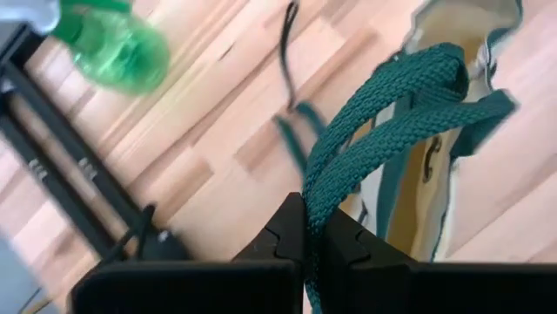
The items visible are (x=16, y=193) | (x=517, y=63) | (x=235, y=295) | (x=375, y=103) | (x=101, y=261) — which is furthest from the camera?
(x=16, y=193)

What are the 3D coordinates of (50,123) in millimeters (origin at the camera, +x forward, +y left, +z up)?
(350, 288, 46)

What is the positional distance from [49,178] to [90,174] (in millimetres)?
58

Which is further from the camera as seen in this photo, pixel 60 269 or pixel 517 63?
pixel 60 269

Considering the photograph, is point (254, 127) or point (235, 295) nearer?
point (235, 295)

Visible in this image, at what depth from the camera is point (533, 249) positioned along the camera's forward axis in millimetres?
274

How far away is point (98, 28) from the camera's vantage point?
0.264 meters

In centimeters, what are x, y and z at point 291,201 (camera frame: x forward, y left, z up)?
(9.6, -0.4, -1.4)

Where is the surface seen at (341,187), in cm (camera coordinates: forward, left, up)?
(8.4, -1.8, -0.8)

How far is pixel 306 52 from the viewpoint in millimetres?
311

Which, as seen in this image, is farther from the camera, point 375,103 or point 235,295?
point 375,103

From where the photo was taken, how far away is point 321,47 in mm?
308

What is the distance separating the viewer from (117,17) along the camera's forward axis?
291 mm

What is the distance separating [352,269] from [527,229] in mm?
319

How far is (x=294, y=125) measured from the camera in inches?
12.36

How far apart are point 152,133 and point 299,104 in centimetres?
18.3

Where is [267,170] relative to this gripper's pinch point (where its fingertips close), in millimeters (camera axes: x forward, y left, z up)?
(210, 25, 7)

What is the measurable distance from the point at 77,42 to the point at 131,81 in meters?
0.064

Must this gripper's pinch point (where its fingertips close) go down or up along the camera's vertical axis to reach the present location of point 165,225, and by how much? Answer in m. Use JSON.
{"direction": "down", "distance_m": 0.061}

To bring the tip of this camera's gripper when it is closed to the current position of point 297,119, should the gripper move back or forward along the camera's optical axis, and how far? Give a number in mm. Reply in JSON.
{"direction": "forward", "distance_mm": 204}

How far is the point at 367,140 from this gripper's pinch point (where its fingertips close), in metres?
0.037

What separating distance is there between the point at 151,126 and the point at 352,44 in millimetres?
252

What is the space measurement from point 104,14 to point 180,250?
0.261 metres

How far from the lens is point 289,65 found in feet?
1.031

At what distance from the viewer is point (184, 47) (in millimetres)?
336

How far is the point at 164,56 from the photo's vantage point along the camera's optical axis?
339mm

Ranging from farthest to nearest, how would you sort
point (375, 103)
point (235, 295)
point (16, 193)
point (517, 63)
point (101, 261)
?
point (16, 193), point (101, 261), point (517, 63), point (375, 103), point (235, 295)
